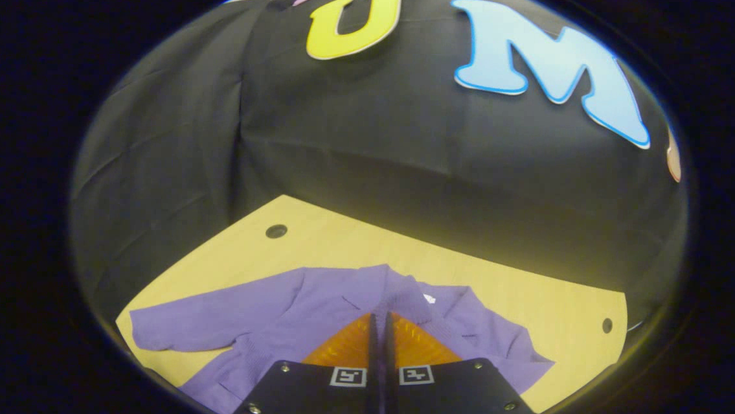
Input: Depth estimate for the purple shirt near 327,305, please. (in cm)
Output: 26.6 cm
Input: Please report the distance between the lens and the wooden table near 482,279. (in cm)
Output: 29.8 cm
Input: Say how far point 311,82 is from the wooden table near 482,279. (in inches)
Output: 23.5 in
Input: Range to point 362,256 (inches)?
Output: 14.7 in
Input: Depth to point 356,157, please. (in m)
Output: 0.424 m
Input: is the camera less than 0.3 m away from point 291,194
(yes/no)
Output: No
